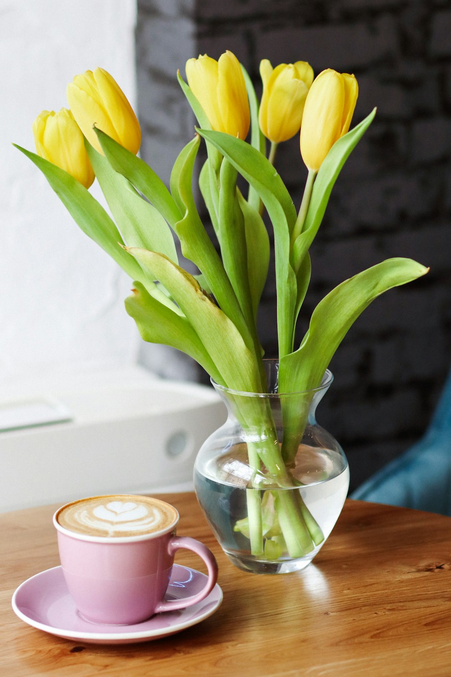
The bouquet of tulips at (240,237) length (cm)? A rough figure will do.
=> 37 centimeters
To grasp the clear glass vase at (271,478), what opening width is needed (cm)? A rough figure will do.
=> 12 centimeters
I'm curious how wide the pink coffee cup at (126,573) is. (Unit: cm) A rough figure will do.
=> 9 centimeters
